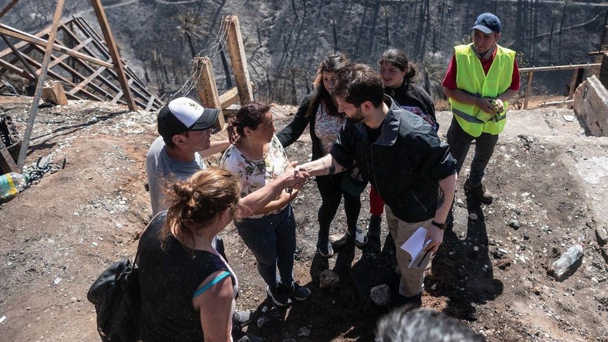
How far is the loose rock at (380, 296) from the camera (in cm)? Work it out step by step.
Edge pixels: (380, 284), (381, 306)
Physical size ≈ 15.7 cm
Size in the image = √((381 − 380)² + (306 − 284)²) = 22 px
Focal length ≈ 420 px
Depth = focal length × physical size / size in the image = 420 × 15.7 / 22 = 299.7 cm
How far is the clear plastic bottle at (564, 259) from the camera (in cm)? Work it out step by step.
Edge pixels: (553, 273), (582, 246)
Physical size ≈ 32.4 cm
Size in the image = √((582 − 553)² + (273 − 246)²) = 40 px
Depth = focal length × physical size / size in the image = 420 × 32.4 / 40 = 340.2 cm
